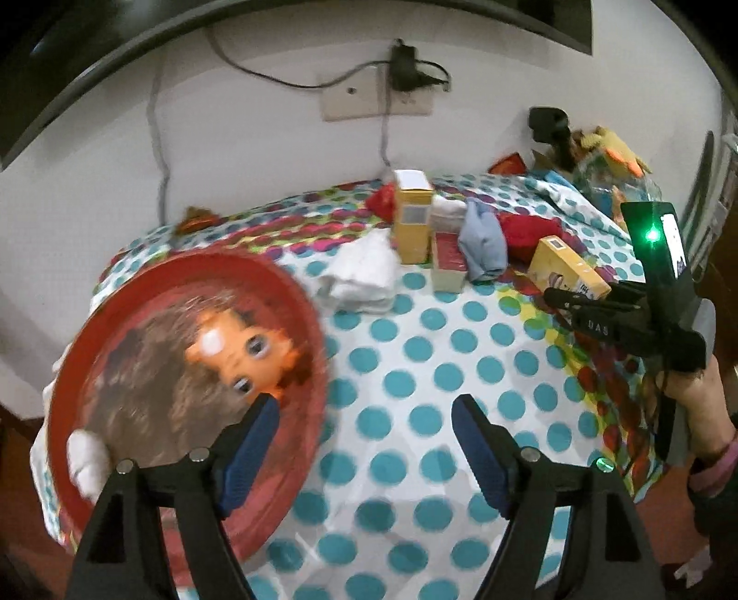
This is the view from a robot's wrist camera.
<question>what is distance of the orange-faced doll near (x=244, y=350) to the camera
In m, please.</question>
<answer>0.176 m</answer>
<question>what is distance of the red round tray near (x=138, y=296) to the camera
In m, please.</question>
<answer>0.264 m</answer>
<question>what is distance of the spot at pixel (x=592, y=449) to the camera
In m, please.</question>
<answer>0.150 m</answer>
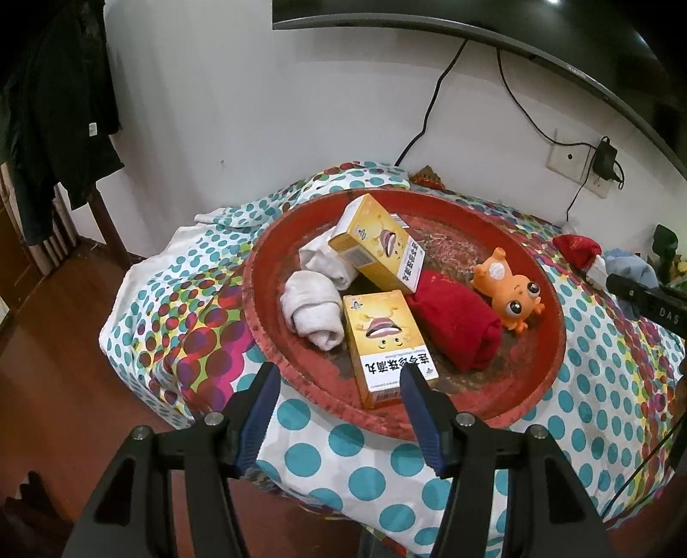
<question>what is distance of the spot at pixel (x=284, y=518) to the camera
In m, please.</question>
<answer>0.527 m</answer>
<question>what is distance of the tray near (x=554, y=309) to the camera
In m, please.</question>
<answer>0.204 m</answer>
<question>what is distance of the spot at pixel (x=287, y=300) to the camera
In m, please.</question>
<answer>0.212 m</answer>
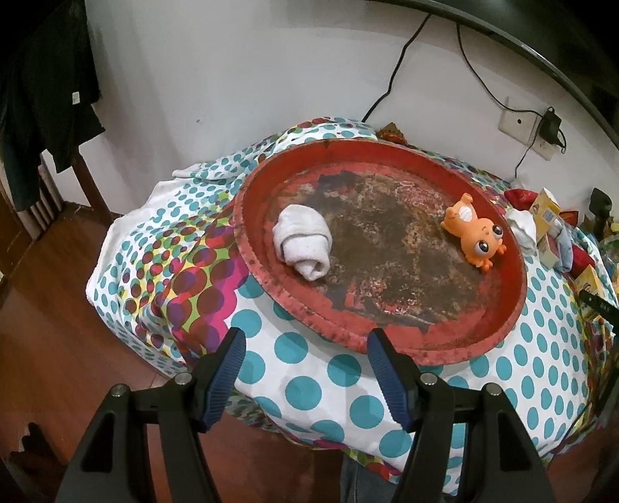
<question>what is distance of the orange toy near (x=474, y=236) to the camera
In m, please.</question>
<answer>0.204 m</answer>
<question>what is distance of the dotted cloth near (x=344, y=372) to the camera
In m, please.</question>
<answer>0.155 m</answer>
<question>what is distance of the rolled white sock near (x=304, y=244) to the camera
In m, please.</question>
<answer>0.187 m</answer>
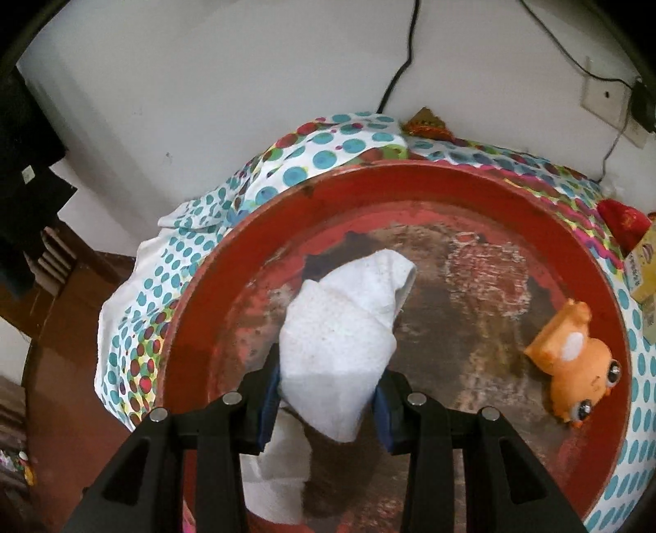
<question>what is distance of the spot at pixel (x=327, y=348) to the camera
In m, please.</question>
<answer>0.092 m</answer>
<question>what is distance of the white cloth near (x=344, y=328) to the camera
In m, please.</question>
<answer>0.094 m</answer>
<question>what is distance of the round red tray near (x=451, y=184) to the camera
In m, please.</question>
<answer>0.181 m</answer>
